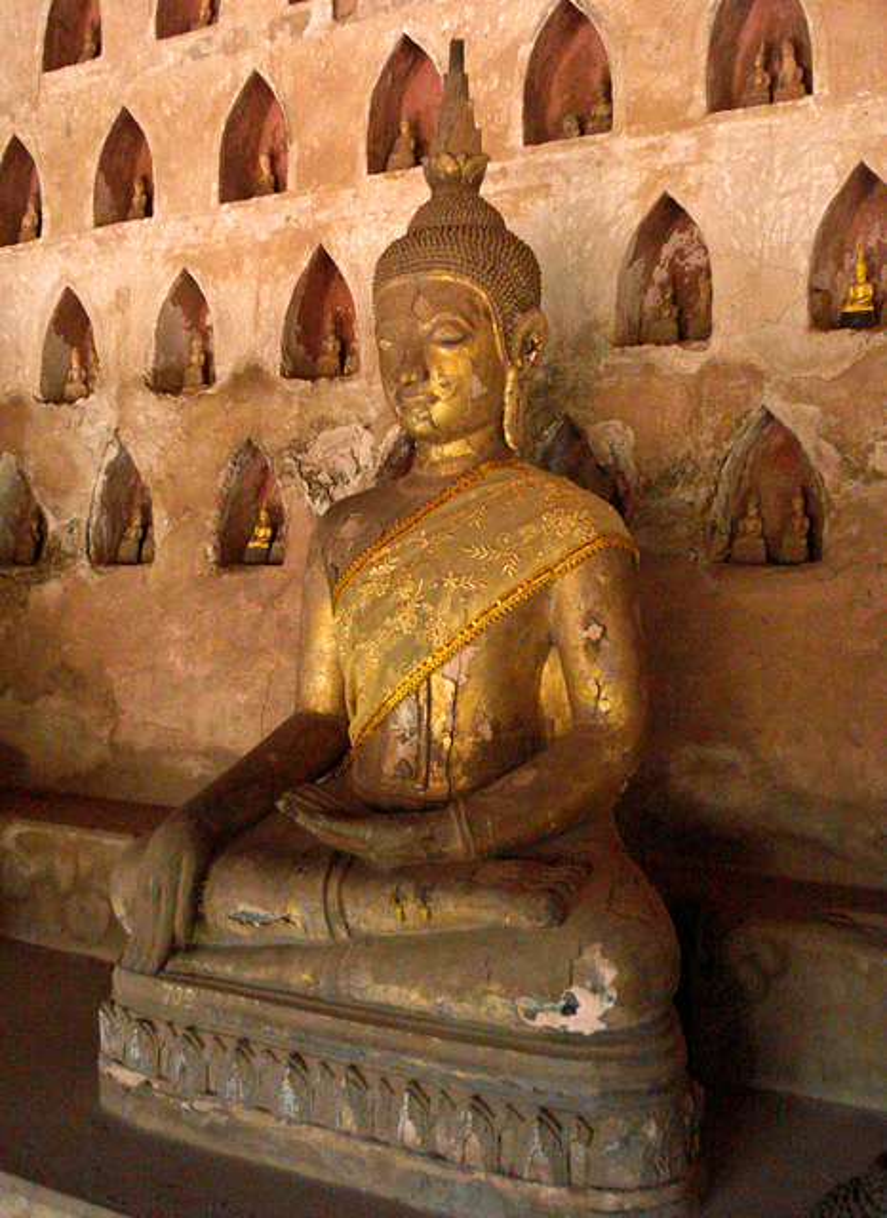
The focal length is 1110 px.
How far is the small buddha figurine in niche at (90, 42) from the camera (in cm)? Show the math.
Edges: (91, 17), (82, 62)
Real size ~ 16.8 cm
Size in the image = sqrt((91 - 82)**2 + (62 - 17)**2) = 46 px
Distance from the camera = focal length * real size / size in the image = 1110 * 16.8 / 46 = 405.4 cm
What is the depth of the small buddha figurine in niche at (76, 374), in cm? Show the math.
Edges: (78, 347), (70, 403)
Real size ~ 20.7 cm
Size in the image = sqrt((78 - 70)**2 + (403 - 347)**2) = 57 px
Distance from the camera = focal length * real size / size in the image = 1110 * 20.7 / 57 = 403.1 cm
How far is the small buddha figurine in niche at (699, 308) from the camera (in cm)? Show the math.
Edges: (701, 267), (697, 341)
Real size ~ 21.3 cm
Size in the image = sqrt((701 - 697)**2 + (341 - 267)**2) = 74 px
Distance from the camera = focal length * real size / size in the image = 1110 * 21.3 / 74 = 319.5 cm
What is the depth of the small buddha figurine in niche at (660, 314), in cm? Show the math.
Edges: (667, 273), (666, 345)
Real size ~ 20.5 cm
Size in the image = sqrt((667 - 666)**2 + (345 - 273)**2) = 72 px
Distance from the camera = focal length * real size / size in the image = 1110 * 20.5 / 72 = 316.0 cm
